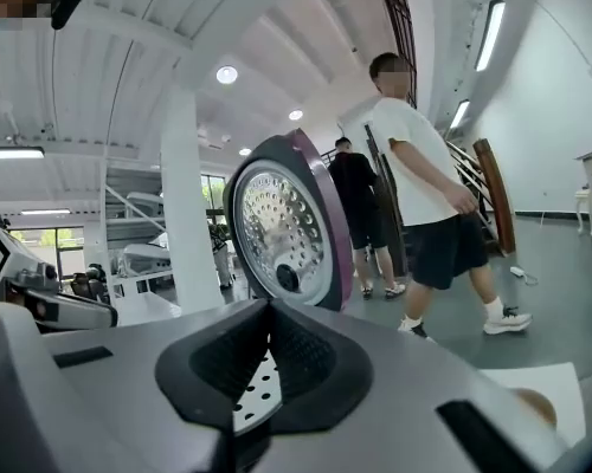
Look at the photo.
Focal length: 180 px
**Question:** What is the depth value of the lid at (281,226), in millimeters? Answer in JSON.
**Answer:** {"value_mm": 259}

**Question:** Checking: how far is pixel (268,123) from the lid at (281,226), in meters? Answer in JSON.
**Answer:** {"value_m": 8.223}

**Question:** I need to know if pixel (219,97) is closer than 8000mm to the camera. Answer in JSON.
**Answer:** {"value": true}

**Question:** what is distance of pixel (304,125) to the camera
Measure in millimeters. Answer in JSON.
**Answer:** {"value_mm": 6720}

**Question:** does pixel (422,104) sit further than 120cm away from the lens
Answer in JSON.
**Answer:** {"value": true}

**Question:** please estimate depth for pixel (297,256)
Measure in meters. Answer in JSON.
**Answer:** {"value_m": 0.257}

